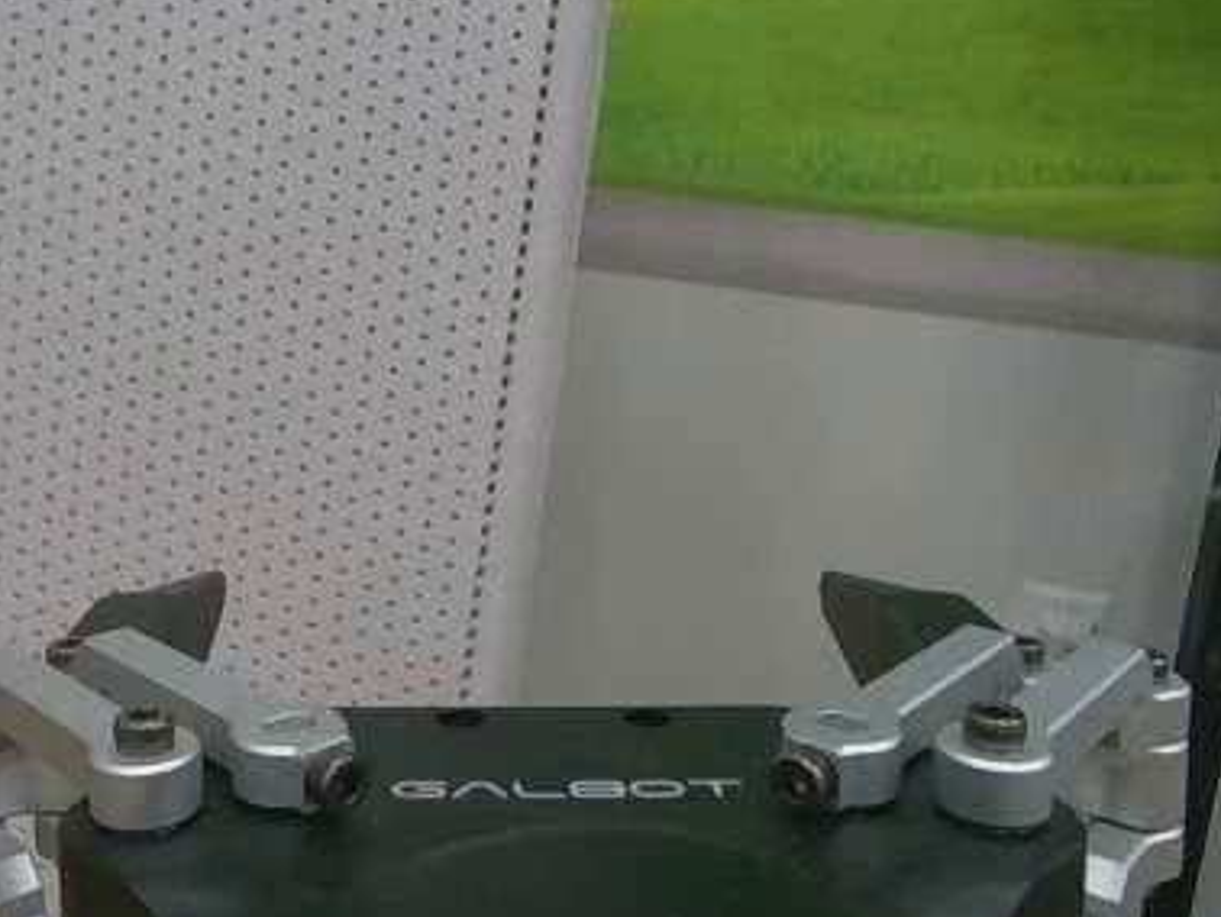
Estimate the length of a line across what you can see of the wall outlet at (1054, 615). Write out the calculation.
True span: about 8.0 cm
Edge pixels: (1020, 610), (1103, 624)
Span in the image = sqrt((1103 - 1020)^2 + (624 - 610)^2) = 84 px
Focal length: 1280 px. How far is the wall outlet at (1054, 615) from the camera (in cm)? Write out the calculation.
Distance from the camera = focal length * true span / span in the image = 1280 * 8.0 / 84 = 121.9 cm
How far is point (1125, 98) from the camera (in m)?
1.203
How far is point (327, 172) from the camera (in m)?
0.795
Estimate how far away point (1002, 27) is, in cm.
121.2
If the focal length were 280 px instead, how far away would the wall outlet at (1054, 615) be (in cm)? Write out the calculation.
Distance from the camera = focal length * true span / span in the image = 280 * 8.0 / 84 = 26.7 cm
